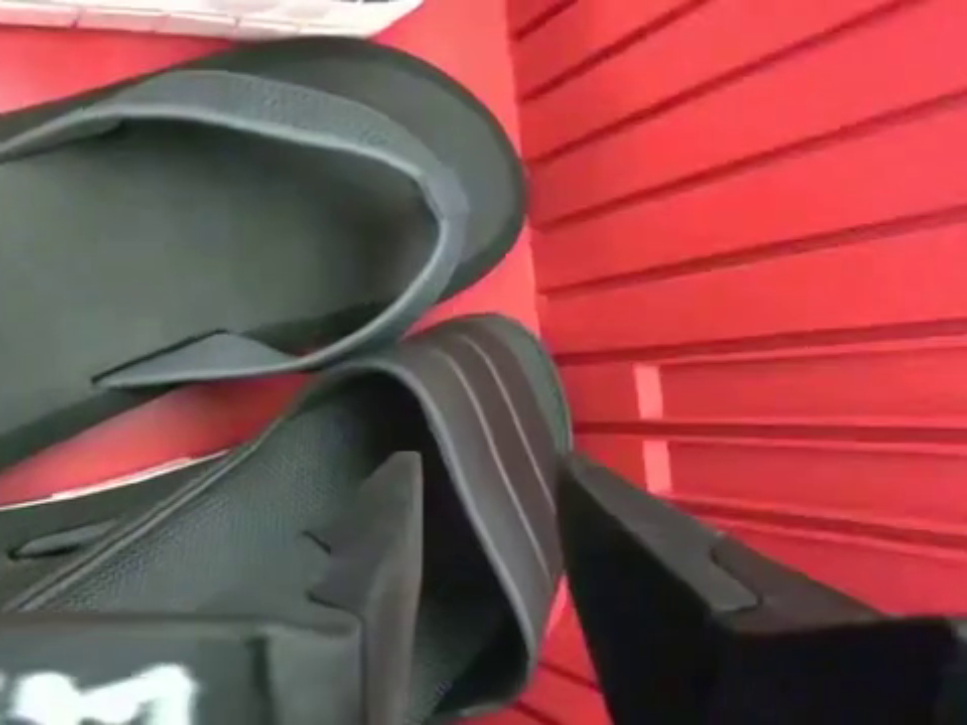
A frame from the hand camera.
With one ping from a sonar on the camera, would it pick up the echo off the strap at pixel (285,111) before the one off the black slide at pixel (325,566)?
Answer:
no
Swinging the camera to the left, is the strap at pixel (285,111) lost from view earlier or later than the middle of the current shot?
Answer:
later
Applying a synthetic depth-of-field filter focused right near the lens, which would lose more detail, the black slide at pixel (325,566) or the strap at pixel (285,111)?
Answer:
the strap
